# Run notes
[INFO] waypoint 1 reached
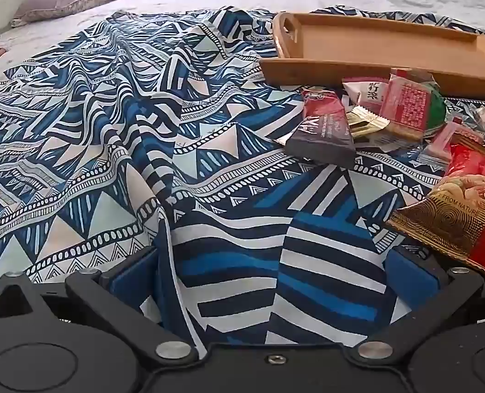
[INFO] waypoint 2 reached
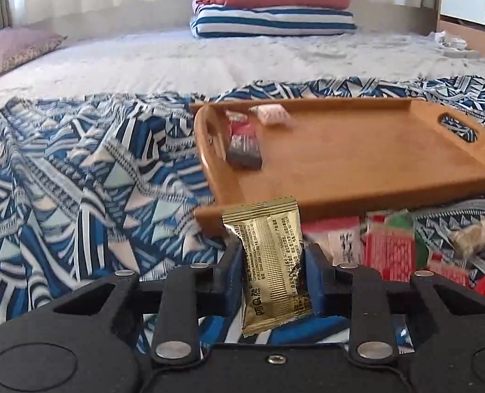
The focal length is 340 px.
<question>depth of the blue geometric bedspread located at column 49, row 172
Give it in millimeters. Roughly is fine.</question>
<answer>355</answer>
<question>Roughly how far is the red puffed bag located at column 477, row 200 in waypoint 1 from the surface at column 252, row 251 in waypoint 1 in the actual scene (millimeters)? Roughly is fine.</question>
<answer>108</answer>
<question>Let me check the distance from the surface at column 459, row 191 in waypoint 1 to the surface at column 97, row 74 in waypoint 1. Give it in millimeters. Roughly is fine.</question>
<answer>407</answer>
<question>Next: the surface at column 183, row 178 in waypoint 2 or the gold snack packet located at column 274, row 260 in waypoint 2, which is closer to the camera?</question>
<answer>gold snack packet located at column 274, row 260 in waypoint 2</answer>
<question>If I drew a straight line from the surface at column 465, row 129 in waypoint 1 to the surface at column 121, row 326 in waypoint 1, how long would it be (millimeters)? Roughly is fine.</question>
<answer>272</answer>
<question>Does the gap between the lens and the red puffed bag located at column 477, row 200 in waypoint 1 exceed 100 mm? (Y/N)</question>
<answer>Y.</answer>
